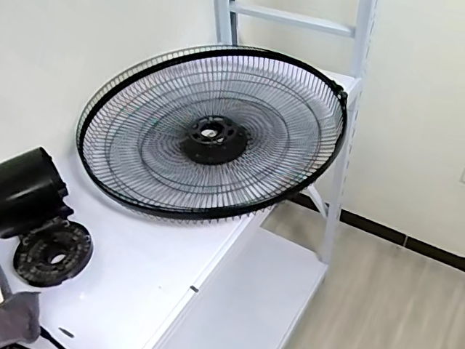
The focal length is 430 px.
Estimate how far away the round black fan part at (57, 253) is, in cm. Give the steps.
Opposite edges: (15, 271), (91, 239)
Real span ~ 13.0 cm
Span in pixels = sqrt((91 - 15)**2 + (271 - 239)**2) = 82 px
Depth = focal length * real span / span in pixels = 430 * 13.0 / 82 = 68.2 cm
